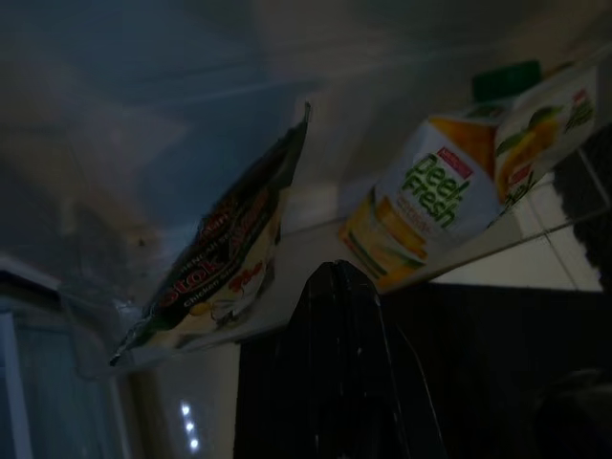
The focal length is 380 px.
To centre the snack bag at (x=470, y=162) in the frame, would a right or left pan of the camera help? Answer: right
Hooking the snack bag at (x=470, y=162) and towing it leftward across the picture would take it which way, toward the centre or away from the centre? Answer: toward the centre
